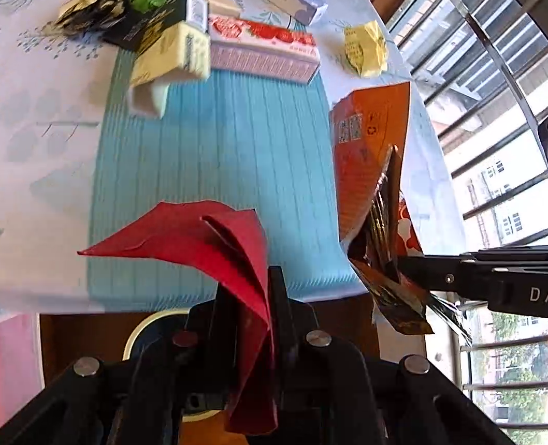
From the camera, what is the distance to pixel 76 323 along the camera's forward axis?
0.699 m

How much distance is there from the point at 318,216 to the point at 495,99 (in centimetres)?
67.3

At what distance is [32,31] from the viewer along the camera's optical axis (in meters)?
0.233

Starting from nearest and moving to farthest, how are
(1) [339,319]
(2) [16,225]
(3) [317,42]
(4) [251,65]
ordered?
(2) [16,225] < (4) [251,65] < (3) [317,42] < (1) [339,319]

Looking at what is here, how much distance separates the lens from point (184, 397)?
6.7 centimetres

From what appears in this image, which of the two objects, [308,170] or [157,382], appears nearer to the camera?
[157,382]

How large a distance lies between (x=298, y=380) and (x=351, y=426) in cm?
2.1

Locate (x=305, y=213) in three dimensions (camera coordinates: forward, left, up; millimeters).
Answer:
(280, -28, 7)

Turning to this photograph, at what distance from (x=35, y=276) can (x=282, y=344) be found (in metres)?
0.196

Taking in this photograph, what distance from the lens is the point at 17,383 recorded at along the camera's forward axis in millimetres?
296

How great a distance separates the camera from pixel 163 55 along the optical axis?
0.195 meters

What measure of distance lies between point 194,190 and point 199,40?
120 millimetres

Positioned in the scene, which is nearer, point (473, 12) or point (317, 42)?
point (317, 42)

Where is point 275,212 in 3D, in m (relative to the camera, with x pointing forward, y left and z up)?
(0.270, -0.002, 0.008)

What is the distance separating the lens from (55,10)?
9.96 inches

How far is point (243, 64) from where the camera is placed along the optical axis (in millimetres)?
294

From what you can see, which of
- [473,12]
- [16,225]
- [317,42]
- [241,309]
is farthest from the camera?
[473,12]

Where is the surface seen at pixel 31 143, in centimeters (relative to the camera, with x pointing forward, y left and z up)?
(20.4, 20.1, 6.3)

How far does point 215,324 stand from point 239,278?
0.049ft

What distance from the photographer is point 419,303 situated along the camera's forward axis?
16.4 cm

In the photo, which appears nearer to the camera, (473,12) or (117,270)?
(117,270)

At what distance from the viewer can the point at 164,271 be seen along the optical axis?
218 mm

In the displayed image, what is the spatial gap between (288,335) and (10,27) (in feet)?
1.393
